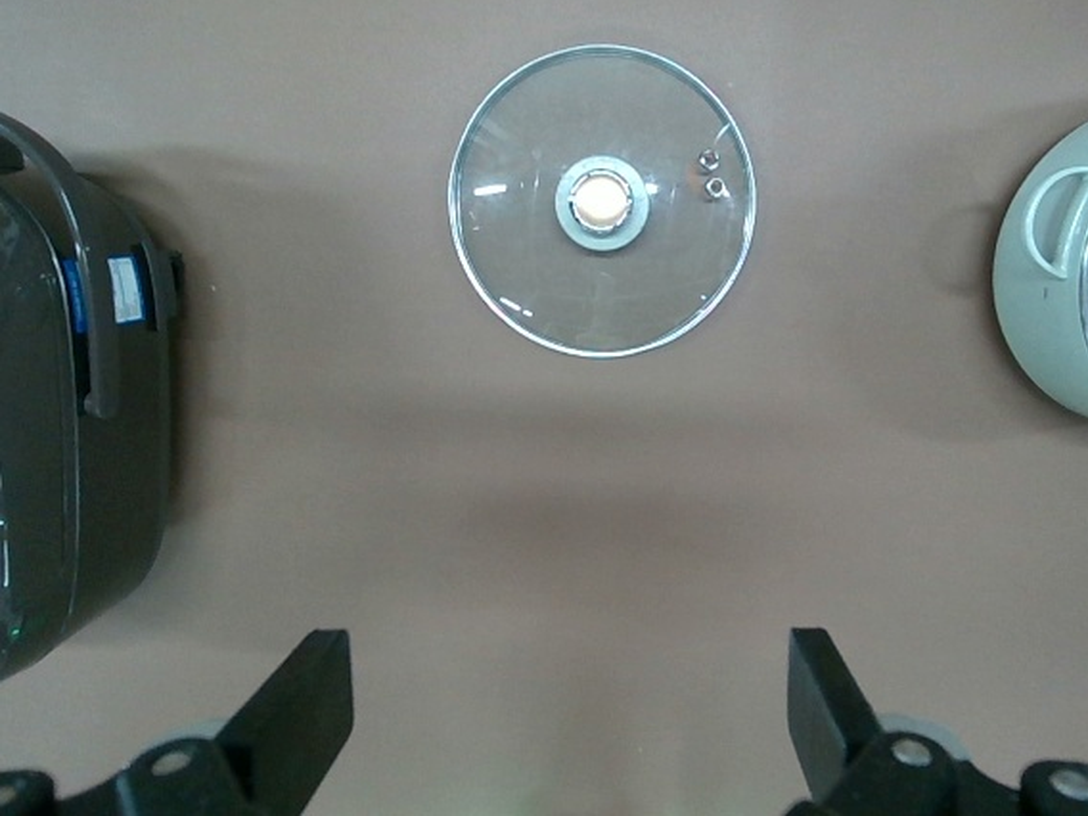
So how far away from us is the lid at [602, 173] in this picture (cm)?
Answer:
54.3 cm
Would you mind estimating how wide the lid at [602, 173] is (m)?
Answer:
0.240 m
